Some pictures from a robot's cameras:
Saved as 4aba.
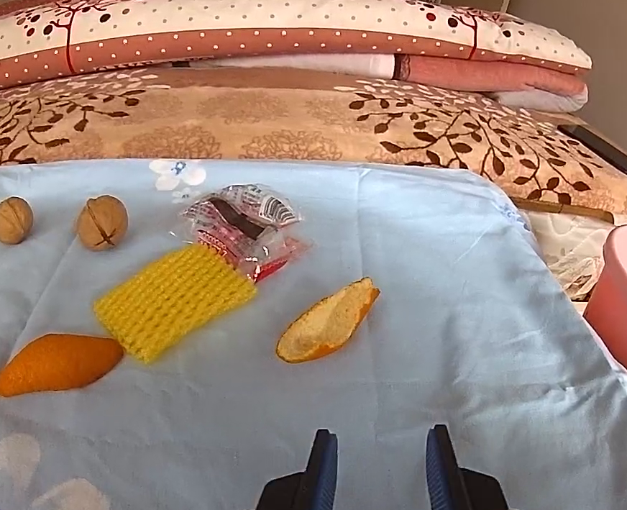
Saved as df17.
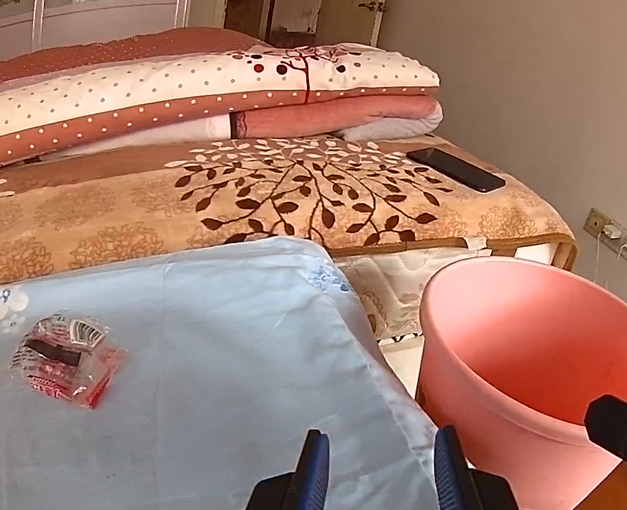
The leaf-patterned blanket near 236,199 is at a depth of 19.6 inches.
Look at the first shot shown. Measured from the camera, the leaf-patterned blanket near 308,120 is 18.8 inches away.
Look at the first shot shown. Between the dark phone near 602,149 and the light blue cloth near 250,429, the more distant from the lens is the dark phone.
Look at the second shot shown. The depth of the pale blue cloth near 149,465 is 8.5 inches.
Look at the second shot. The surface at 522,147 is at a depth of 62.6 inches.
